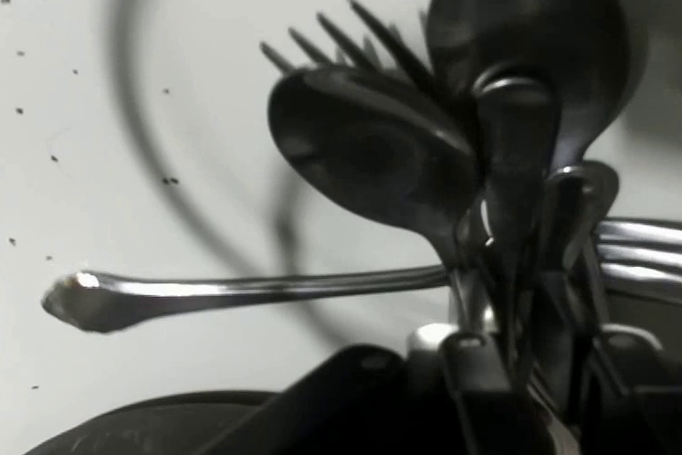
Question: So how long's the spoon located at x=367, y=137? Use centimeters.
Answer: 5.1 centimeters

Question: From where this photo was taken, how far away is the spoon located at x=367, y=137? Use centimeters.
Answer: 14.5 centimeters

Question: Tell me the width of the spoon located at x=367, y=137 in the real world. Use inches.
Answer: 1.3 inches

